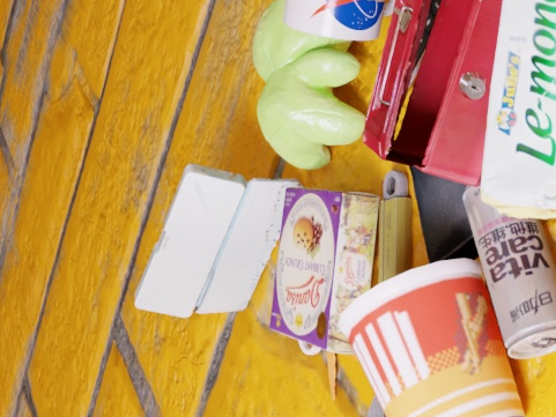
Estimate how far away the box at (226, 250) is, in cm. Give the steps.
Edge pixels: (240, 176), (183, 318)
Real size: about 16.7 cm
Size in the image = sqrt((240 - 183)^2 + (318 - 176)^2) = 153 px
Focal length: about 1060 px
Distance from the camera = focal length * real size / size in the image = 1060 * 16.7 / 153 = 115.7 cm
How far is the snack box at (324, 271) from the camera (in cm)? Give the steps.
Edge pixels: (331, 191), (315, 348)
Real size: about 15.3 cm
Size in the image = sqrt((331 - 315)^2 + (348 - 191)^2) = 158 px
Distance from the camera = focal length * real size / size in the image = 1060 * 15.3 / 158 = 102.6 cm
